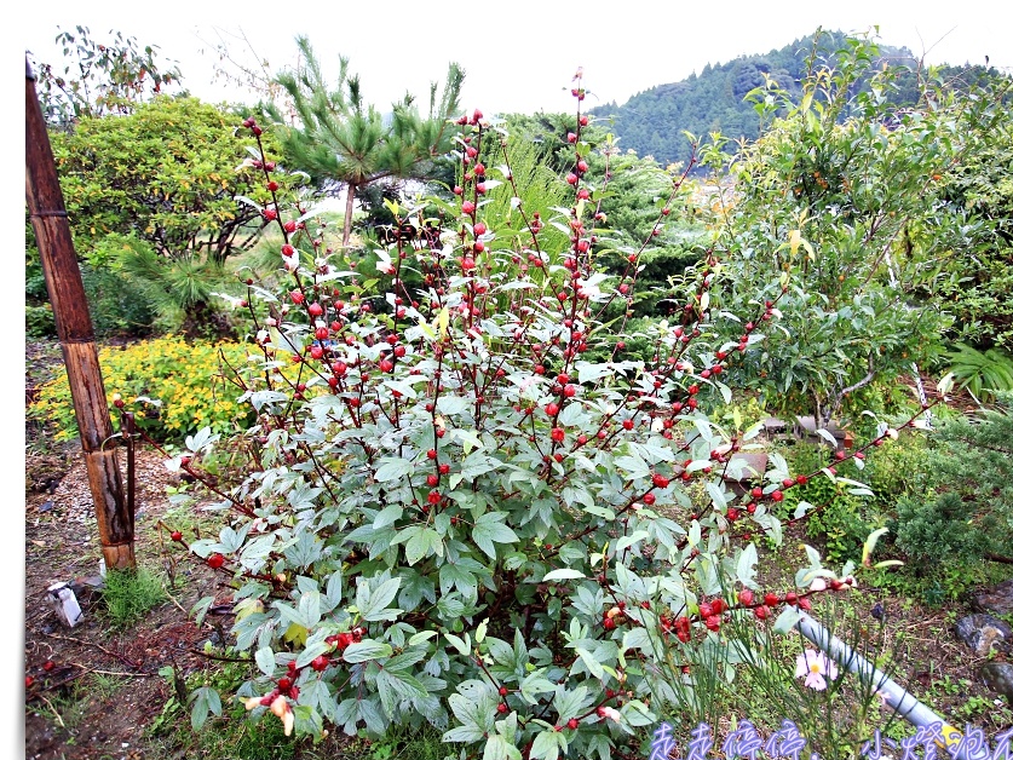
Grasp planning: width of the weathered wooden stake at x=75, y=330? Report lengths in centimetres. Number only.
10.1

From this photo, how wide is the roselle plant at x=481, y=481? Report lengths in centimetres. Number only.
183.5

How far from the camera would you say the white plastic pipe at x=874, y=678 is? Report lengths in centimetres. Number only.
191.2

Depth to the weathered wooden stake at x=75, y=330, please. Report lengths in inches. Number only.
85.1

